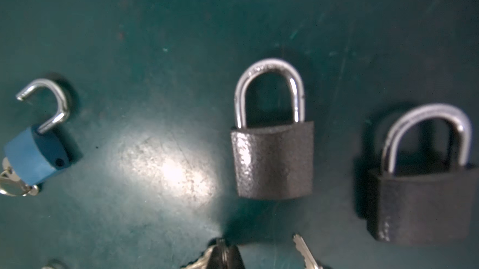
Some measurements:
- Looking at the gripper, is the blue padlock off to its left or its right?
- Left.
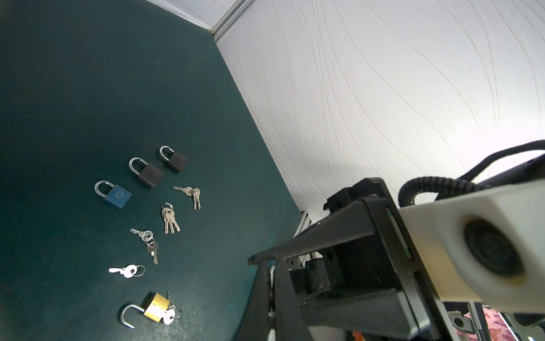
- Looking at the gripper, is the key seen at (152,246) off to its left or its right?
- Left.
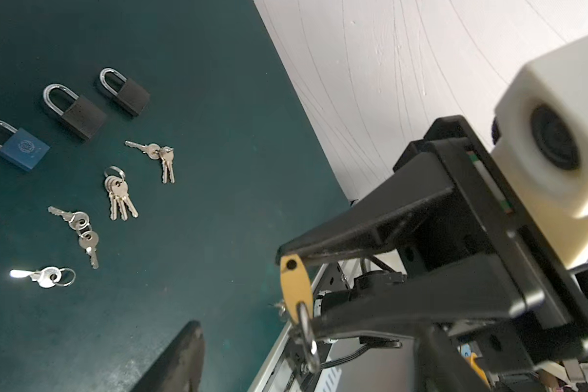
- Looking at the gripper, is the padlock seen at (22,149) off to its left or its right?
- Left.
